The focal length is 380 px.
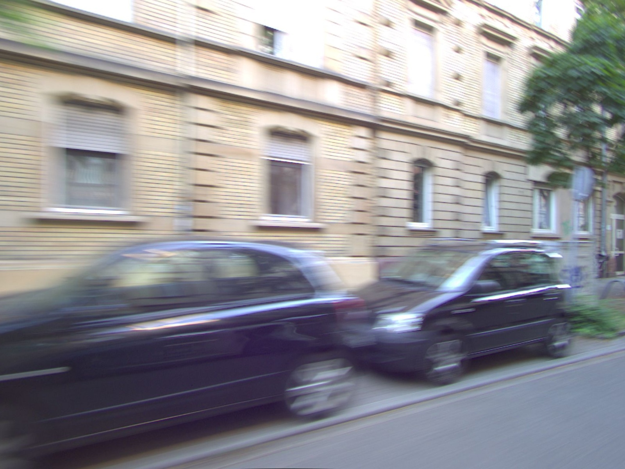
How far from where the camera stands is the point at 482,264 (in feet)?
15.6

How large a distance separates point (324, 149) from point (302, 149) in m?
0.53

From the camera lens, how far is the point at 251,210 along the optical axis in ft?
26.5

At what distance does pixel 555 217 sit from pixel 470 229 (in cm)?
497

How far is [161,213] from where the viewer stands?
7.25 meters

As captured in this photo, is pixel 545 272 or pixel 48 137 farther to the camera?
pixel 48 137

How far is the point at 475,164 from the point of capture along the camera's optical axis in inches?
483

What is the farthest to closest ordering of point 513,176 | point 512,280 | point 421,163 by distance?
point 513,176 > point 421,163 > point 512,280

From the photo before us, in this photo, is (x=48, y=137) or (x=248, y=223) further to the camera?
(x=248, y=223)

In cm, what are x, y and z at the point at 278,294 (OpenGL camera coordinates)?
(-33, -56, -372)

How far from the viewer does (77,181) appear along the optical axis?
6.86 m

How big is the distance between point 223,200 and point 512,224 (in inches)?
399

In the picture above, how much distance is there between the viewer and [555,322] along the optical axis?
5570 mm

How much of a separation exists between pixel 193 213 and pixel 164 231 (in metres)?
0.65

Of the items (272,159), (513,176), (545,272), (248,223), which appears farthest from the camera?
(513,176)

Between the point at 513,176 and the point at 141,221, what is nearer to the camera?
the point at 141,221

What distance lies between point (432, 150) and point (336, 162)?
11.0 feet

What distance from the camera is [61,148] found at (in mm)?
6688

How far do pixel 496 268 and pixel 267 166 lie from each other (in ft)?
17.4

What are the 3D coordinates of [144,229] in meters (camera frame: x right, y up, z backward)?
(-3.17, 0.09, -7.10)

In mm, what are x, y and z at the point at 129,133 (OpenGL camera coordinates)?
(-3402, 1798, -6991)

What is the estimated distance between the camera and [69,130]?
259 inches

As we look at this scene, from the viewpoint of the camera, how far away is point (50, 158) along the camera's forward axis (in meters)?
6.45
